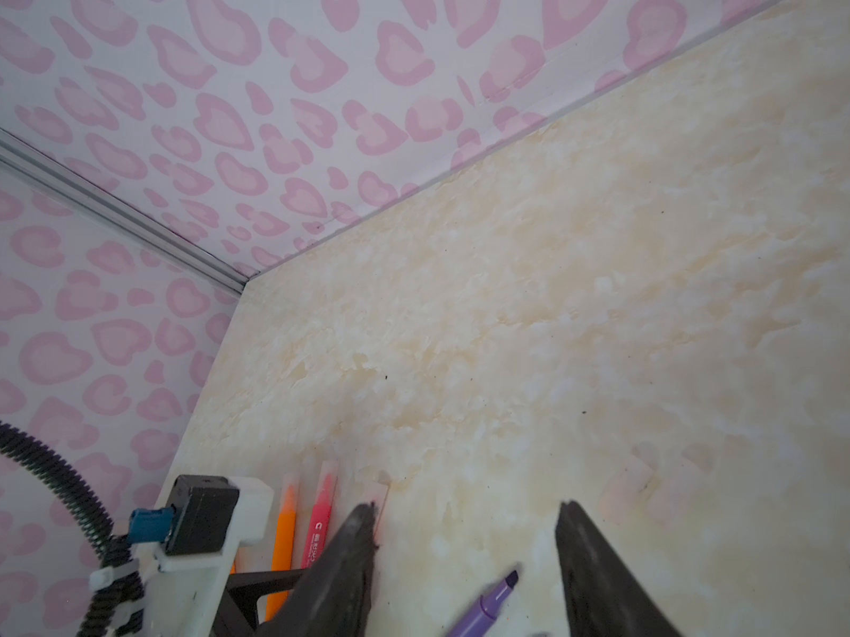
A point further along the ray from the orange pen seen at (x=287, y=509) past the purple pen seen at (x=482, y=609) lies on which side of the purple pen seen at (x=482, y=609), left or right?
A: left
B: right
B
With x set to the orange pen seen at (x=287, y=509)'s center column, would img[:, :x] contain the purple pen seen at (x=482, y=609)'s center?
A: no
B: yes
A
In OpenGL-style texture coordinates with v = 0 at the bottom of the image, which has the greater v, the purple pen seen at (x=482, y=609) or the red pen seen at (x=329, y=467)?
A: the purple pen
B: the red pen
B
